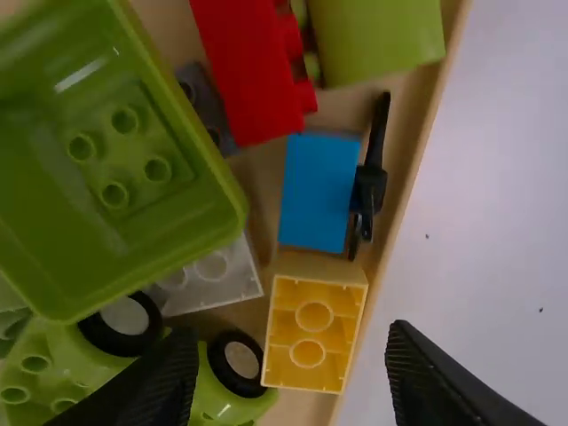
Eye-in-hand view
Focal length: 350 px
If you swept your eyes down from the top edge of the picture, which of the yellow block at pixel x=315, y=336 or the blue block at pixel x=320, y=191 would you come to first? the blue block
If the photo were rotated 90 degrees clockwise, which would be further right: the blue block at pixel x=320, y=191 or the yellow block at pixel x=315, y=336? the blue block
